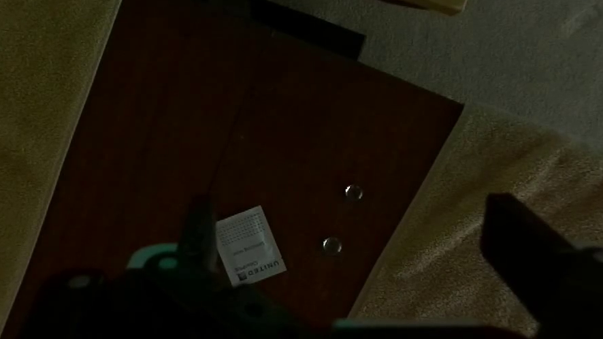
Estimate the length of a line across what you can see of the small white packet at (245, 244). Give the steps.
Physical size: about 7.9 cm
Edges: (234, 215), (260, 279)
Size in pixels = sqrt((260 - 234)^2 + (279 - 215)^2) = 69 px
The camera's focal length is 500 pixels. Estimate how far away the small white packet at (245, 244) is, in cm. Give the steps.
Distance from the camera = focal length * physical size / size in pixels = 500 * 7.9 / 69 = 57.2 cm
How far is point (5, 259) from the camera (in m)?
0.565
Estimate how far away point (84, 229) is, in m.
0.565
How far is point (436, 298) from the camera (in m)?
0.556
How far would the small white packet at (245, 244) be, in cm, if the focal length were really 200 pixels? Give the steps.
Distance from the camera = focal length * physical size / size in pixels = 200 * 7.9 / 69 = 22.9 cm
